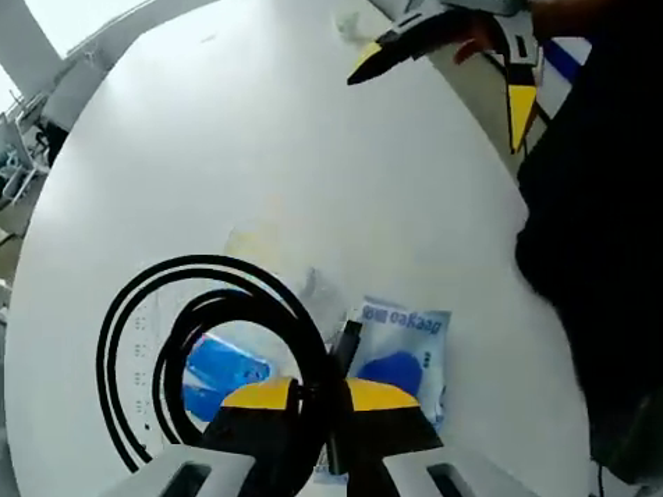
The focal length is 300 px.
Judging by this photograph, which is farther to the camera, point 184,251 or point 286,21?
point 286,21

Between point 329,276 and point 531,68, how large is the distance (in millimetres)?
319

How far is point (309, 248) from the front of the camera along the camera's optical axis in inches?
15.61

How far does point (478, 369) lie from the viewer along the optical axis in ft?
0.988

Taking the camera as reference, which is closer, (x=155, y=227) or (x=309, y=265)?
(x=309, y=265)

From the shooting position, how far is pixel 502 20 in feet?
0.513

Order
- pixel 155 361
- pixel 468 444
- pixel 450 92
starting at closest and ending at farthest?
pixel 468 444, pixel 155 361, pixel 450 92

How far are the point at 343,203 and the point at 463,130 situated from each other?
0.257 m

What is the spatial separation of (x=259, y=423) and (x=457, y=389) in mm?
301

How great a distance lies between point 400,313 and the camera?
12.71 inches

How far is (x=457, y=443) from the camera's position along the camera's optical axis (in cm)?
26.8

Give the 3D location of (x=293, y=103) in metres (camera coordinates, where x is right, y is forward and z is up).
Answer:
(-0.076, 0.532, 0.285)

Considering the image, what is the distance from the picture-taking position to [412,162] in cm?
43.2

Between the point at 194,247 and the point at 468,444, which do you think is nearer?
the point at 468,444

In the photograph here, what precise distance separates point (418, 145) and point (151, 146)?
579 mm

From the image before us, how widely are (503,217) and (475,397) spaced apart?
24.9 centimetres

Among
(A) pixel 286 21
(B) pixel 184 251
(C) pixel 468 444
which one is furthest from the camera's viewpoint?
(A) pixel 286 21

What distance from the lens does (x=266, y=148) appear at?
488mm

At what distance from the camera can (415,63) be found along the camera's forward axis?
54.7 cm

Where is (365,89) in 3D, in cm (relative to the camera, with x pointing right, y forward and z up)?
(6.8, 52.2, 31.3)

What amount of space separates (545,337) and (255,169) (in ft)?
1.660

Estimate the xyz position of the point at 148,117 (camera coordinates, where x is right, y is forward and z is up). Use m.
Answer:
(-0.499, 0.633, 0.351)

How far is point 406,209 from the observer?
0.401m
